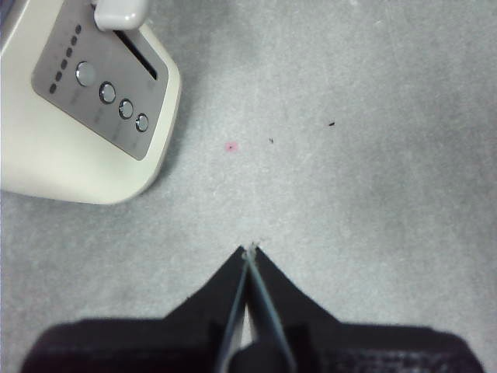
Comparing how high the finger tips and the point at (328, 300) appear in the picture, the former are higher.
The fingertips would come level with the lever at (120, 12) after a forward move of 0.11 meters.
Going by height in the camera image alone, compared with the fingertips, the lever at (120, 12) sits higher.
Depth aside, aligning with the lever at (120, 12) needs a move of 0.08 meters left and 0.09 meters up.
